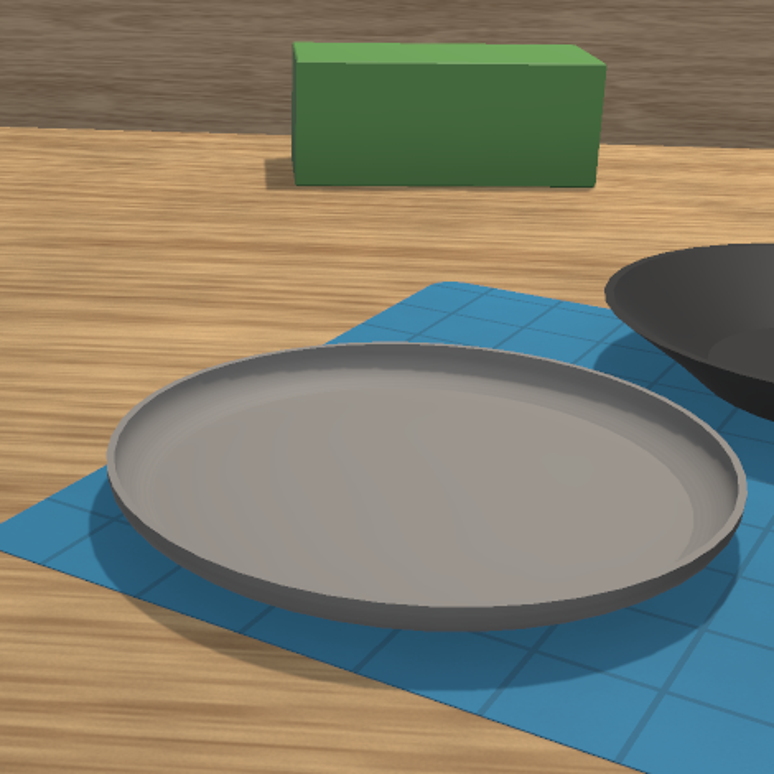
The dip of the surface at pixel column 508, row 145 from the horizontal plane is 90°.
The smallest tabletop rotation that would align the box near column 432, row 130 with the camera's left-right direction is 5°.
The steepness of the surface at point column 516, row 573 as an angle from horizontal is 0°.
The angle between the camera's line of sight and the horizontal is 21°.
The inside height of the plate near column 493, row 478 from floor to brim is 1.1 cm.
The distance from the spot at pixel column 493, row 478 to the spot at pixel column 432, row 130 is 35.1 cm.
